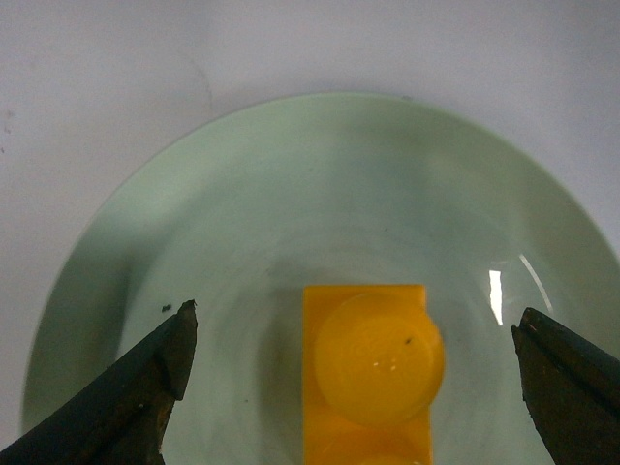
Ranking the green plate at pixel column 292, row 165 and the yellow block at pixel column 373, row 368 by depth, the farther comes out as the green plate.
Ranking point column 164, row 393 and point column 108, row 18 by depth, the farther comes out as point column 108, row 18.
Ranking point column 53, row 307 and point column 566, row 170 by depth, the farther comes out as point column 566, row 170.
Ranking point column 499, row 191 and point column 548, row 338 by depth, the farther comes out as point column 499, row 191.
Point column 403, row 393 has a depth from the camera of 8 cm.
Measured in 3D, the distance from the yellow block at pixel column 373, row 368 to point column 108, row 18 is 16 cm.
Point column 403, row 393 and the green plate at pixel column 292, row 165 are 8 cm apart.
